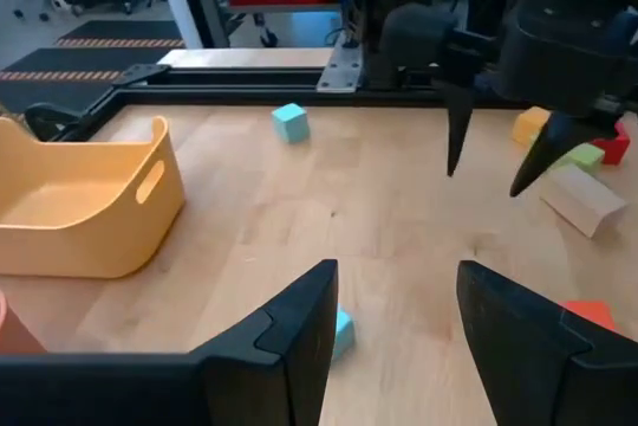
Input: How far off is the light blue block seen at (347, 331) from the fingertips in each gripper direction, in centimetres?
Output: 2.0 centimeters left; 10.3 centimeters down; 11.6 centimeters forward
Input: Give me the depth of the red cube seen at (617, 152). Measure in centimetres.
Output: About 37.3 centimeters
Input: Does the light-blue cube seen at (290, 116) lie closer than 80 centimeters to the tips of the claw?
Output: Yes
Input: How far does the red cube seen at (617, 152) sit to either side of the jaws, in centimetres?
Output: 23.9 centimeters right
